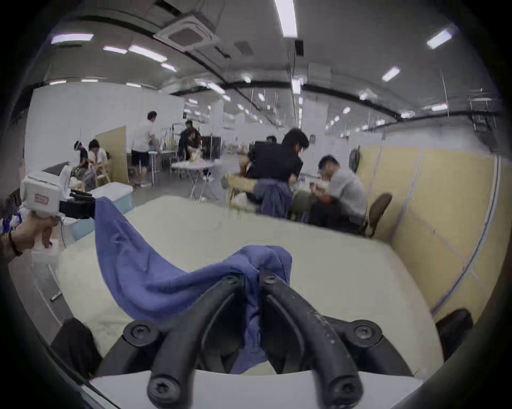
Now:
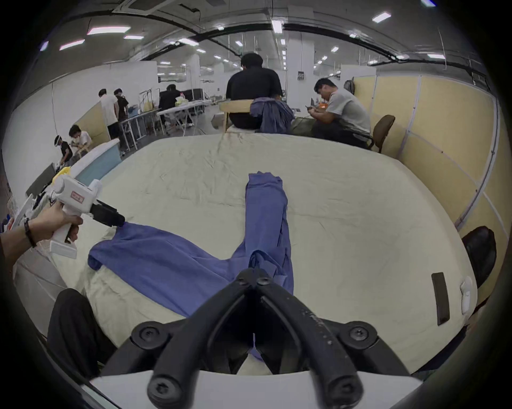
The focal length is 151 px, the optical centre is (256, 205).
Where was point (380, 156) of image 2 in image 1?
[369, 243]
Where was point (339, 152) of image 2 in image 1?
[326, 244]
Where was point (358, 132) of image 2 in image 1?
[353, 215]
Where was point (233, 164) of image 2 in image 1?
[226, 253]
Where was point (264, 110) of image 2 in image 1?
[265, 192]
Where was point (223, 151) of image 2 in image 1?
[221, 234]
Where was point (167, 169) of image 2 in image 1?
[170, 241]
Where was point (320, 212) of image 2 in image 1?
hidden
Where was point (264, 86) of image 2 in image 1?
[270, 166]
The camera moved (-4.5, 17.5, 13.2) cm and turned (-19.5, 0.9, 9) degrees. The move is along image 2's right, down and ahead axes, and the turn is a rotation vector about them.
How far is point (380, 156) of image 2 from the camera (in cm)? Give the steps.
In image 1: (369, 243)
Lens distortion: too large to triangulate
Estimated depth ≈ 77.3 cm
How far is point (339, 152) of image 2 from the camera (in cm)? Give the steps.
In image 1: (326, 244)
Lens distortion: too large to triangulate
Estimated depth ≈ 73.6 cm
